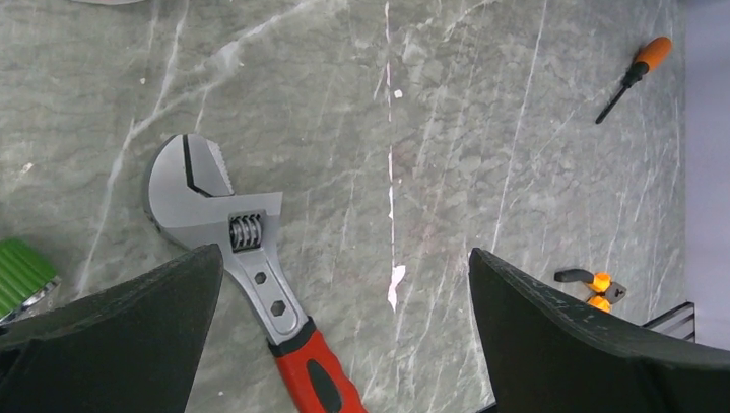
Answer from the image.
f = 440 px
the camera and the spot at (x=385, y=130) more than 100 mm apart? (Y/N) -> Y
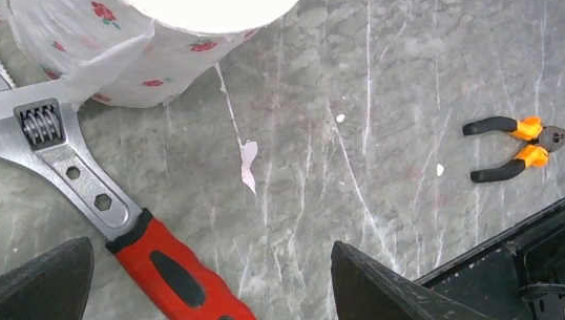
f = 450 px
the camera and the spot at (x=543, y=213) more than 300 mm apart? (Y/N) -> Y
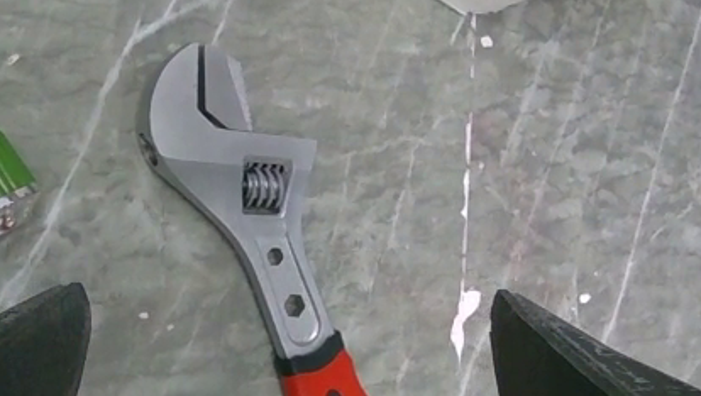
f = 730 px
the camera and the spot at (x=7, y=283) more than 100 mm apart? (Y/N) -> Y
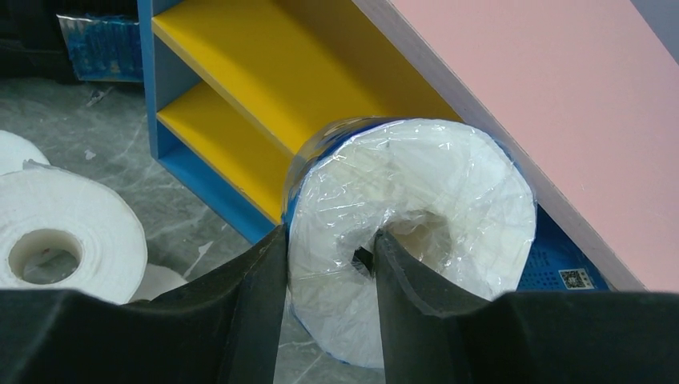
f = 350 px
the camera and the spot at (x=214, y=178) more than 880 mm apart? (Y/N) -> N
